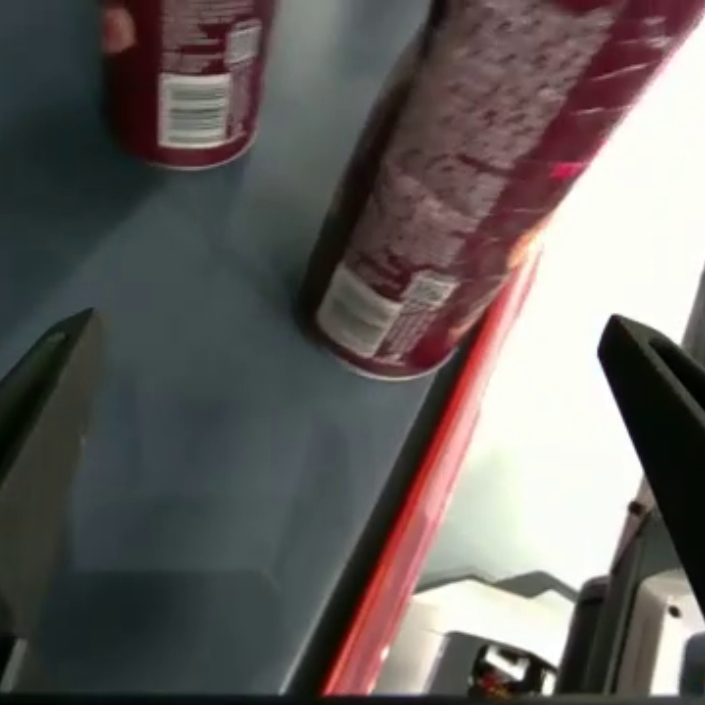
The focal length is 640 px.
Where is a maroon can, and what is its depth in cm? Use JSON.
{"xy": [181, 46], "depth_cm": 21.7}
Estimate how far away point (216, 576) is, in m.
0.187
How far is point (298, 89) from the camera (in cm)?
30.1
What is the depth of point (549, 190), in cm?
15.6
